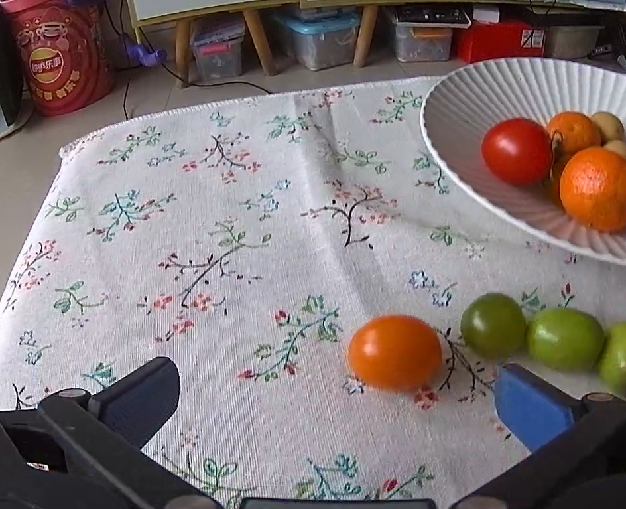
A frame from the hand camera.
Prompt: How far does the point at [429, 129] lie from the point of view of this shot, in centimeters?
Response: About 25.1 centimeters.

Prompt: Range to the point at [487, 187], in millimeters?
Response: About 228 millimeters.

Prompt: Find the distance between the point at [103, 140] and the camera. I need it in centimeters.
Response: About 35.3 centimeters.

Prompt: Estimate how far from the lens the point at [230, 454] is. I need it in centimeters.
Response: About 17.7 centimeters.

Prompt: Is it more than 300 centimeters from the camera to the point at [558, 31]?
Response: No.

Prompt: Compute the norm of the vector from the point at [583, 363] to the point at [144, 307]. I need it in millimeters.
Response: About 201 millimeters.

